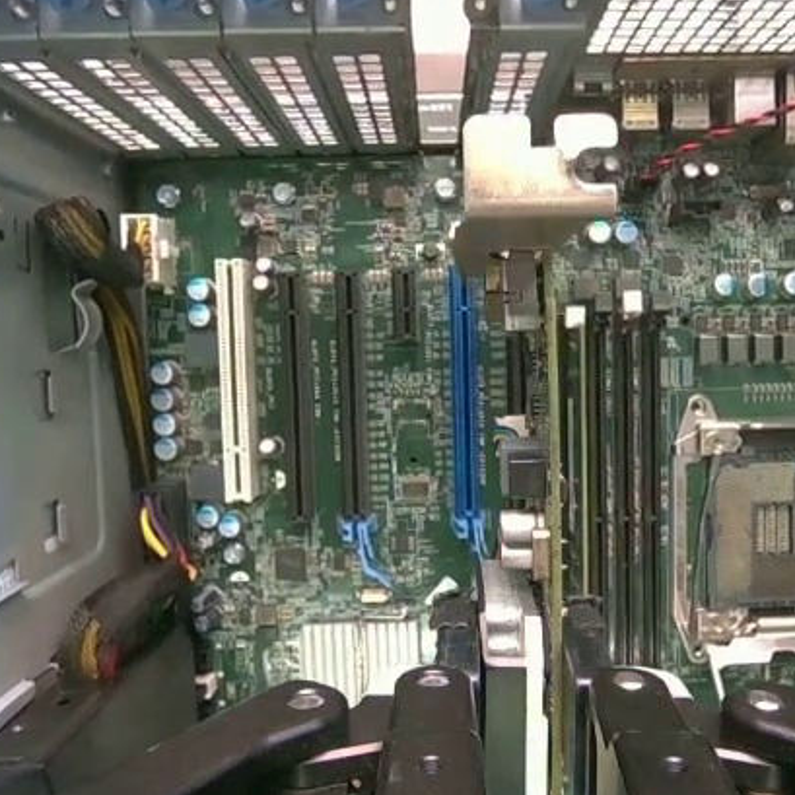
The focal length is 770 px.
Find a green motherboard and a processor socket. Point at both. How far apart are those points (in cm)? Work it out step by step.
Green motherboard: at (372, 481), depth: about 28.4 cm
Processor socket: at (770, 527), depth: about 28.9 cm
Difference across the image: about 15.1 cm
Depth difference = 28.9 - 28.4 = 0.5 cm
Straight-line distance = sqrt(difference across the image^2 + depth difference^2) = sqrt(15.1^2 + 0.5^2) = 15.1 cm
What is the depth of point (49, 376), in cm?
22.4
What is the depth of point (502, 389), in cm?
28.2
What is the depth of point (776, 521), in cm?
28.9
